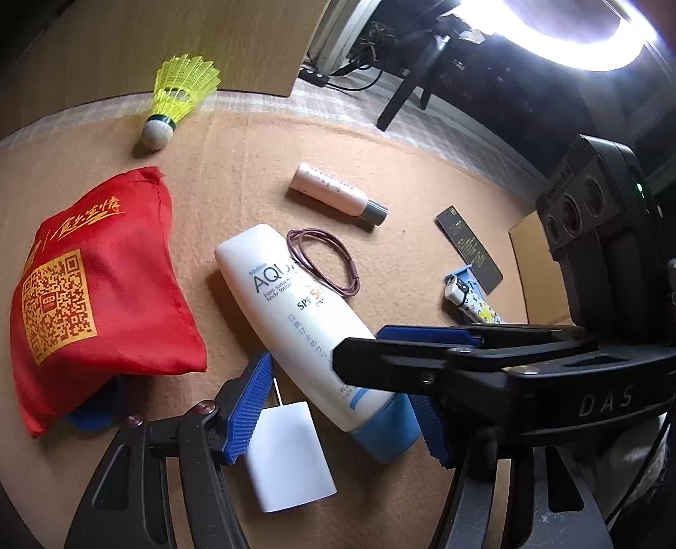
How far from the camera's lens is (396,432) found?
11.4cm

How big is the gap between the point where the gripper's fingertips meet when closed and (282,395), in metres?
0.038

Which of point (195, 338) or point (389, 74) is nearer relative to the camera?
point (195, 338)

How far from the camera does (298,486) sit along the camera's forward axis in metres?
0.093

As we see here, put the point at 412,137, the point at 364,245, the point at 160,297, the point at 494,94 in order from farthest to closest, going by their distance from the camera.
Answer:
the point at 494,94, the point at 412,137, the point at 364,245, the point at 160,297

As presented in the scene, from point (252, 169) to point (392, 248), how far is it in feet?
0.418

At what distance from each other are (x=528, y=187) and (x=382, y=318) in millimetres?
606

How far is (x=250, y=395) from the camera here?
8.8 centimetres

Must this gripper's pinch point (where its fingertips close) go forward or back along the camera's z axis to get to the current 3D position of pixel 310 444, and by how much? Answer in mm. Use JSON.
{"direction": "back", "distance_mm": 25}

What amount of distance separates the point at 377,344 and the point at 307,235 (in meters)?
0.109

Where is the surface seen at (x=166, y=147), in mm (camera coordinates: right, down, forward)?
(-141, -115, 158)

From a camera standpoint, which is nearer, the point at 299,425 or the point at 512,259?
the point at 299,425

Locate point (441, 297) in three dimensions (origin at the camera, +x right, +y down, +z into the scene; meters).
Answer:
(0.088, 0.009, 0.208)

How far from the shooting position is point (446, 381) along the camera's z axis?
2.78 inches

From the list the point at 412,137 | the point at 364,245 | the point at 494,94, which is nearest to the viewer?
the point at 364,245

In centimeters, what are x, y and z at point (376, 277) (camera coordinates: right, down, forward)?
(2.8, -0.7, 18.8)

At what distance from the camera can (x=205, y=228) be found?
150 mm

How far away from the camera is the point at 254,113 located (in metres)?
0.208

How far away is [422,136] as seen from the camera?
0.327 meters

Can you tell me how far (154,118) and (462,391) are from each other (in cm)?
24.9

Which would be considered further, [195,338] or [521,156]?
[521,156]

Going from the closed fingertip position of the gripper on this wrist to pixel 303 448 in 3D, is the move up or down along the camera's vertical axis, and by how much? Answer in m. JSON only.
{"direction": "down", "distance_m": 0.040}

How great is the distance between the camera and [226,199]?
163 mm

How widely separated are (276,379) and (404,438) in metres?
0.076

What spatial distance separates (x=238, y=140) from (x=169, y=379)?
19.1 cm

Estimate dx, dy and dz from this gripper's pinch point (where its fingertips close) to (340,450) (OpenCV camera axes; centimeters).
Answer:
(0.2, 6.1, 0.1)

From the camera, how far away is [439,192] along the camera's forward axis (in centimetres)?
27.1
